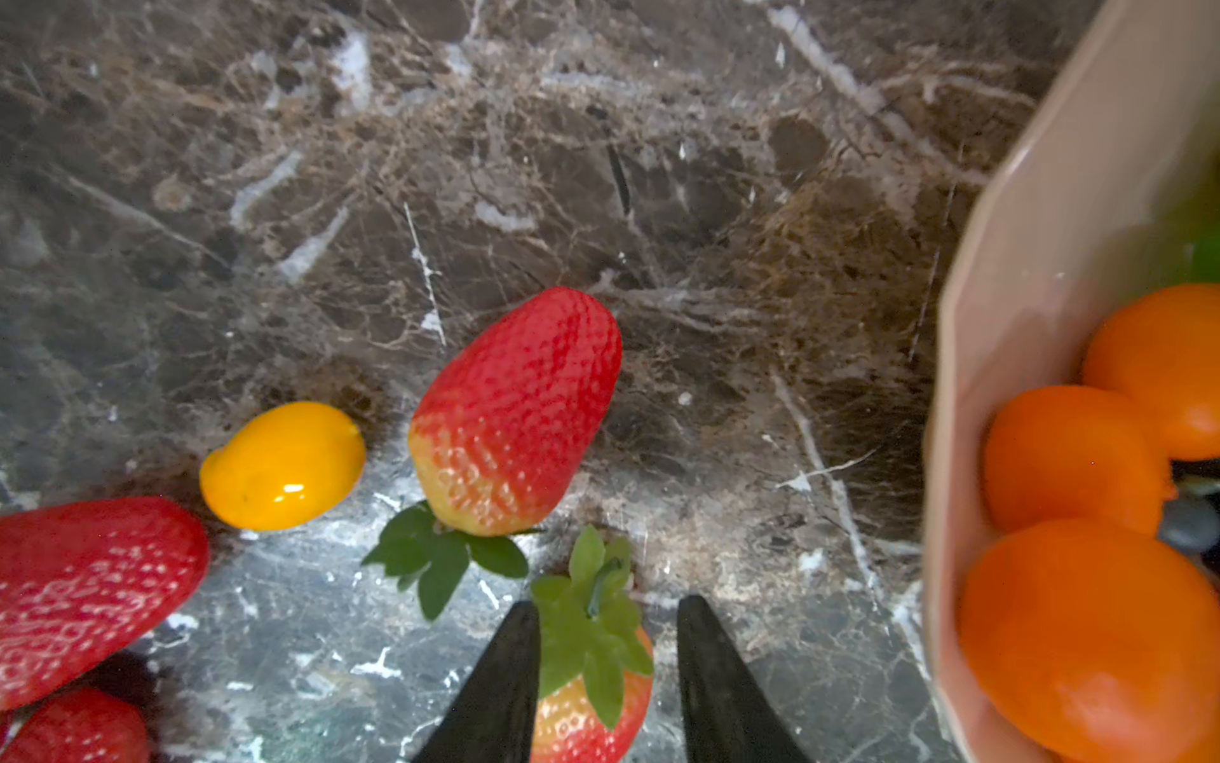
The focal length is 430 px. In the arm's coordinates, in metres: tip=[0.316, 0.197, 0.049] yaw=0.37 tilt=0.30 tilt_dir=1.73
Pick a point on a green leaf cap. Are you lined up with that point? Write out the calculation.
Green leaf cap: at (595, 700)
Going straight down, the gripper lands at: (598, 549)
Error right in the image ≈ -0.002 m
Error up in the image ≈ -0.028 m
Image right, in the arm's axes = (cos(yaw), sin(yaw)) = (cos(0.37), sin(0.37)) = (0.932, 0.362)
Image up, in the arm's axes = (-sin(yaw), cos(yaw)) = (-0.362, 0.932)
Move = error right × image right + error up × image up = -0.002 × (0.932, 0.362) + (-0.028) × (-0.362, 0.932) = (0.008, -0.027) m
Target = tip + move = (0.316, 0.197) + (0.008, -0.027) = (0.324, 0.170) m
Distance to move = √(0.008² + (-0.027)²) = 0.028 m
Lined up (within 0.02 m)? 0.028 ≥ 0.02, so no
